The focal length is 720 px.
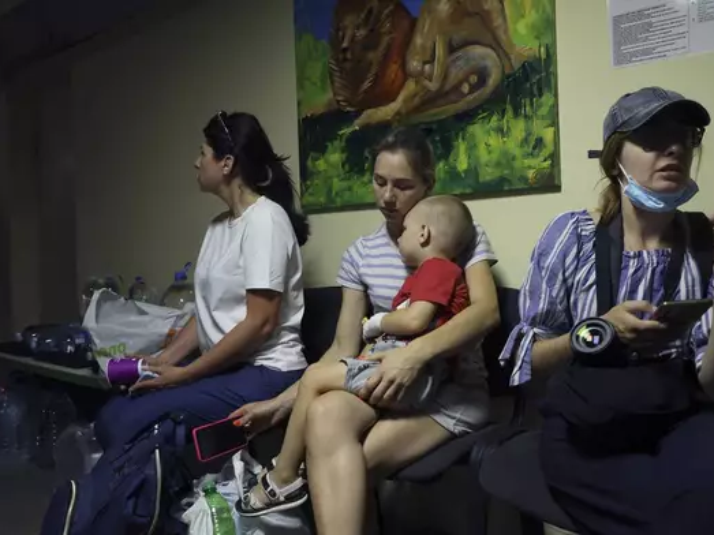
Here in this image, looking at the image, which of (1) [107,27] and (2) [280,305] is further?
(1) [107,27]

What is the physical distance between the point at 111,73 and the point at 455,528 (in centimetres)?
278

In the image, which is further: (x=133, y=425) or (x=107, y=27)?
(x=107, y=27)

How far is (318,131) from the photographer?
2.51 meters

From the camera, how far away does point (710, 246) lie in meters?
1.47

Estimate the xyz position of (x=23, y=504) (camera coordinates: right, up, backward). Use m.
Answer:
(-1.27, -0.90, -2.79)

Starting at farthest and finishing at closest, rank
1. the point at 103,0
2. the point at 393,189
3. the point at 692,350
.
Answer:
1. the point at 103,0
2. the point at 393,189
3. the point at 692,350

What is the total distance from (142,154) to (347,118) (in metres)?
1.41

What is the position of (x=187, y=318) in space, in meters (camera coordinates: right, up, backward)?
(-0.61, -0.18, -2.59)

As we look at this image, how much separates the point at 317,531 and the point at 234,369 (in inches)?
27.2

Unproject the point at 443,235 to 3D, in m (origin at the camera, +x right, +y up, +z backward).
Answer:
(0.21, 0.08, -1.71)

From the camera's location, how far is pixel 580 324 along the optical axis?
1.32 m

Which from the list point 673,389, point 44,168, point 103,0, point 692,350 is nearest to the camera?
point 673,389

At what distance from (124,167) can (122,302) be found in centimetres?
112

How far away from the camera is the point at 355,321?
6.43ft

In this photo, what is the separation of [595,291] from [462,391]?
39 cm

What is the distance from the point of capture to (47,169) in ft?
14.5

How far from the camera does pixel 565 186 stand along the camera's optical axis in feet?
6.28

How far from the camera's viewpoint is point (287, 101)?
2.66 metres

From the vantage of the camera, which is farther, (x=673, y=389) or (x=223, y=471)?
(x=223, y=471)

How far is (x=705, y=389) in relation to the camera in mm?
1384

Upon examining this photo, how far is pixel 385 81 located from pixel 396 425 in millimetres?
1187

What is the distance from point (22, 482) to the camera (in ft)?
10.2
